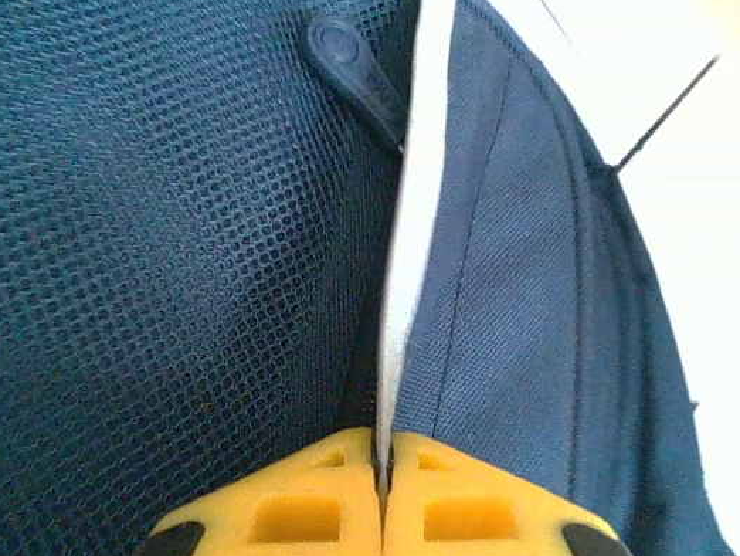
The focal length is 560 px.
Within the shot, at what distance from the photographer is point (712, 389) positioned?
25.2 cm

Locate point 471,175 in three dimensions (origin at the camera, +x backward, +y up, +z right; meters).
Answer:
(-0.137, 0.025, 0.025)

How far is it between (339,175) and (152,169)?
3.8 centimetres

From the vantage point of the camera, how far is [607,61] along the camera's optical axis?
26.0 centimetres

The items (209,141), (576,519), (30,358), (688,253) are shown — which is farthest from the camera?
(688,253)

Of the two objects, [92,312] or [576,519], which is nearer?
[576,519]

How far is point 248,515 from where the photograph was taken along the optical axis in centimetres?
6.8

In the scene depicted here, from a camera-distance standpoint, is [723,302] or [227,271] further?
[723,302]

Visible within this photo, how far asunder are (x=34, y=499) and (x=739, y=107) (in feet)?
1.162

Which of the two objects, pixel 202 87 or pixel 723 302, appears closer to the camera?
pixel 202 87

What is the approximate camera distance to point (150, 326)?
3.81 inches

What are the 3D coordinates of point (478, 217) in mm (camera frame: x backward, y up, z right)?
(-136, 15, 26)

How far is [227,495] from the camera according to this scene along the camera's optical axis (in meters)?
0.071

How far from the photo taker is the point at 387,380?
9.3 centimetres

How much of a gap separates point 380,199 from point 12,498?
85 millimetres

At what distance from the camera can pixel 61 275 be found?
0.091 m

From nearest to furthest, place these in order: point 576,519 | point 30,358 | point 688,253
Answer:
point 576,519, point 30,358, point 688,253

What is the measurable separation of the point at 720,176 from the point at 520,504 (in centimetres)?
27.8

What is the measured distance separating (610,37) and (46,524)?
0.939 ft

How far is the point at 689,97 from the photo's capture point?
0.924 feet

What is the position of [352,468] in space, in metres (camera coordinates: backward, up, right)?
(-0.078, -0.026, -0.002)

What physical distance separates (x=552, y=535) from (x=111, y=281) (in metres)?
0.077

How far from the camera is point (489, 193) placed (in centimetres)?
14.0
